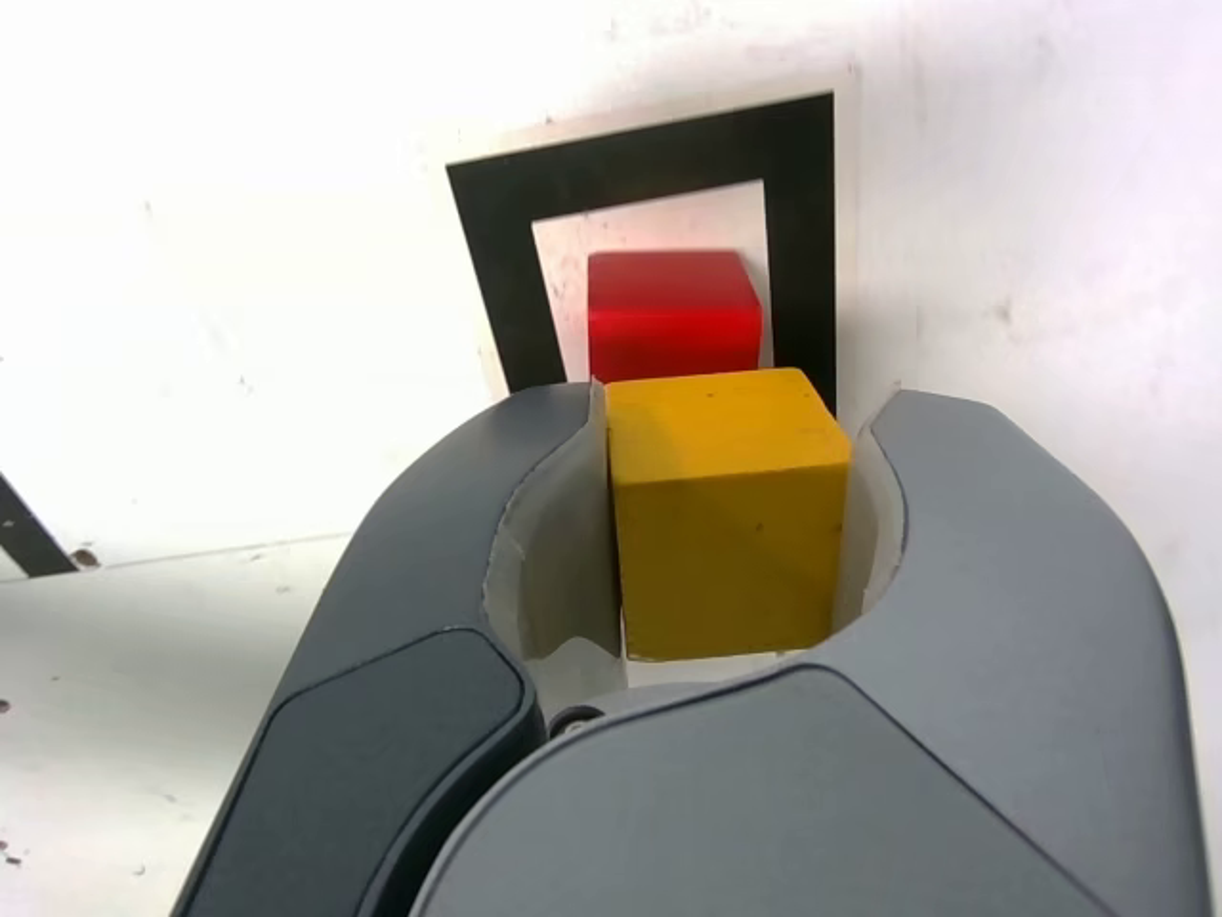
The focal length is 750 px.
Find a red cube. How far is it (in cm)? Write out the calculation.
Location: (673, 314)
Edge pixels: (588, 317), (760, 313)
Apparent size = √((760 - 588)² + (317 - 313)²) = 172 px
True size ≈ 3.8 cm
Distance = focal length · true size / apparent size = 750 · 3.8 / 172 = 16.6 cm
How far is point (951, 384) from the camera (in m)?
0.225
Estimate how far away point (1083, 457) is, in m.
0.241
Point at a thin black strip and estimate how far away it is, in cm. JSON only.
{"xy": [27, 543], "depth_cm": 25.6}
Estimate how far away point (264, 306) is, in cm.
20.8
